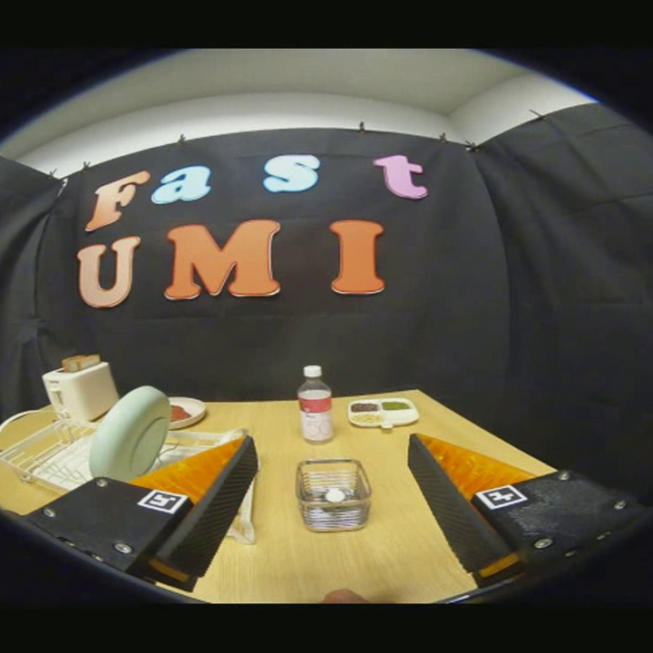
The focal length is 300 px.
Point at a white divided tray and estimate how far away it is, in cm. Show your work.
Location: (382, 413)
Edge pixels: (347, 415), (418, 412)
Span in pixels = √((418 − 347)² + (415 − 412)²) = 71 px
Physical span ≈ 15.7 cm
Depth = focal length × physical span / span in pixels = 300 × 15.7 / 71 = 66.3 cm
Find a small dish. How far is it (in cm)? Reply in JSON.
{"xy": [187, 411], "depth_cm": 66.7}
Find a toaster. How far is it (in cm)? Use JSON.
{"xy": [80, 387], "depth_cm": 52.0}
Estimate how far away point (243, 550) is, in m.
0.231
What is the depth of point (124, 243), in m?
0.776
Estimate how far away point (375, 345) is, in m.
0.826
